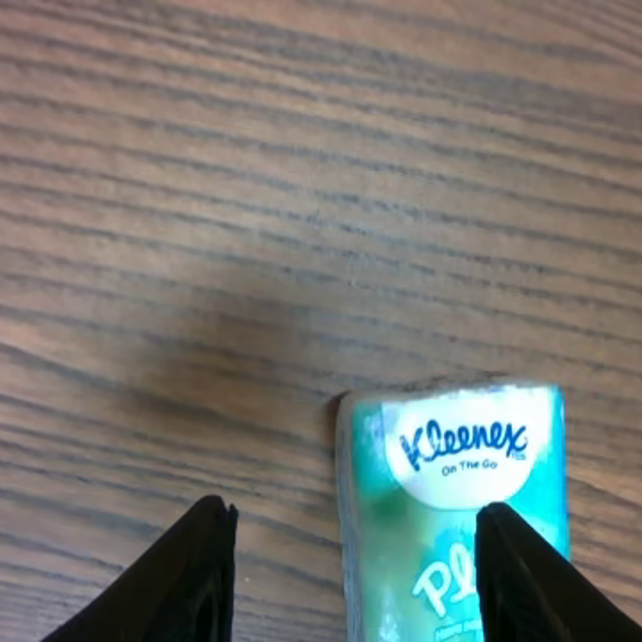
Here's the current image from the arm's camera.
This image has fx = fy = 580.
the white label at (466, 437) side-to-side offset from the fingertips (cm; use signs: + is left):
-2.1
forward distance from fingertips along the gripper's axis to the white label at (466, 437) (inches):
1.3
